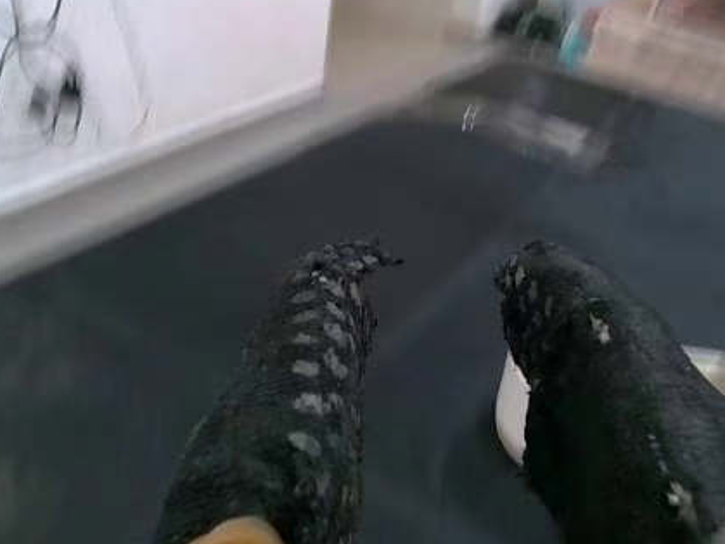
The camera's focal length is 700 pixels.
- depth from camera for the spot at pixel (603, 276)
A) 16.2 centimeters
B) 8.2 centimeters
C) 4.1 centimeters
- B
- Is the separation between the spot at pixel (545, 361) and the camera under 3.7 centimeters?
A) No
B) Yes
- A
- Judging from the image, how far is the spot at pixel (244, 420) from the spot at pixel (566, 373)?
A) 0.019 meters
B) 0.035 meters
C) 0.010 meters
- B
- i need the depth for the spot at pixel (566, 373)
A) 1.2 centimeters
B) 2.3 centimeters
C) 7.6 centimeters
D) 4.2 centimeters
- C
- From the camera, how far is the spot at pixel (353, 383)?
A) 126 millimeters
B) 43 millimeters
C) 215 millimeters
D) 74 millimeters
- D
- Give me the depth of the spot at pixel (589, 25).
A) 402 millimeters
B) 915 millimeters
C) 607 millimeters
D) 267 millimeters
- B
